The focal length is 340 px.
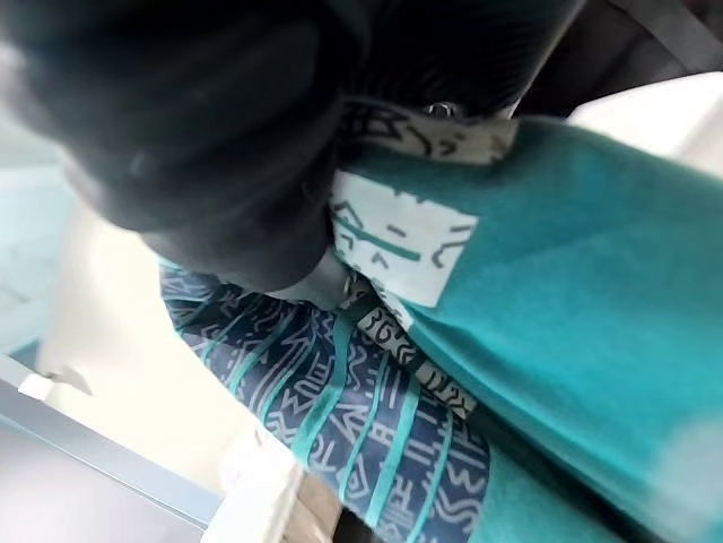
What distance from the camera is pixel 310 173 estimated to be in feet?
0.240

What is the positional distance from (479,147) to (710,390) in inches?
2.64

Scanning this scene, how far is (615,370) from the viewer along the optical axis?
0.071 meters

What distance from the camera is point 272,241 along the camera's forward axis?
8.0 centimetres

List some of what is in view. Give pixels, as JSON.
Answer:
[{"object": "patterned band", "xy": [373, 430]}]

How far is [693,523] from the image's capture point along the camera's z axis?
8.1 centimetres

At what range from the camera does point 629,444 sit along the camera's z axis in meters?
0.076

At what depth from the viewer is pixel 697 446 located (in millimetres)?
69

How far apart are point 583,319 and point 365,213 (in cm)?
5.2

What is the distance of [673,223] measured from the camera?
0.211 feet

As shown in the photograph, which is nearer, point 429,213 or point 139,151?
point 139,151

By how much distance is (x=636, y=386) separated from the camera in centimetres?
7.1

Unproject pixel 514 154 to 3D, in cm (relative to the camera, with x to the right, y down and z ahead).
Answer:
(3.3, -2.7, 7.0)

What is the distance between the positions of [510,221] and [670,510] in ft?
0.277

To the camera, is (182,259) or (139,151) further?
(182,259)

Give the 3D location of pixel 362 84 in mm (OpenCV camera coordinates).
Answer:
(2, -46, 78)

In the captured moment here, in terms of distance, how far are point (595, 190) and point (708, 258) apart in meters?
0.024
